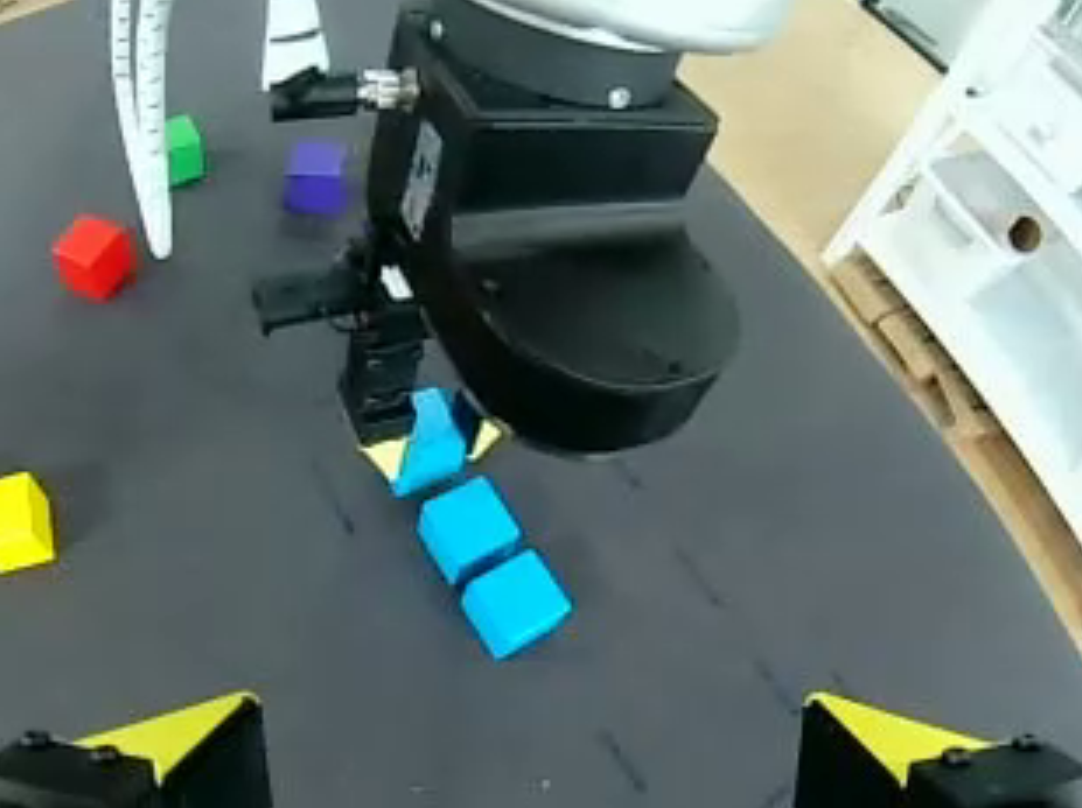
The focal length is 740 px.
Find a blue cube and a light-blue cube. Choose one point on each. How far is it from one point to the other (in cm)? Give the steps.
Blue cube: pixel (516, 603), depth: about 28.7 cm
Light-blue cube: pixel (470, 526), depth: about 29.9 cm
Offset across the image: about 3.5 cm
Depth offset = 29.9 - 28.7 = 1.2 cm
Distance = sqrt(offset across the image^2 + depth offset^2) = sqrt(3.5^2 + 1.2^2) = 3.7 cm
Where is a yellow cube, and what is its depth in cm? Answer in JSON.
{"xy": [12, 522], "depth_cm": 24.2}
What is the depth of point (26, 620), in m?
0.252
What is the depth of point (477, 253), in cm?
15.8
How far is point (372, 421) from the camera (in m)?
0.248
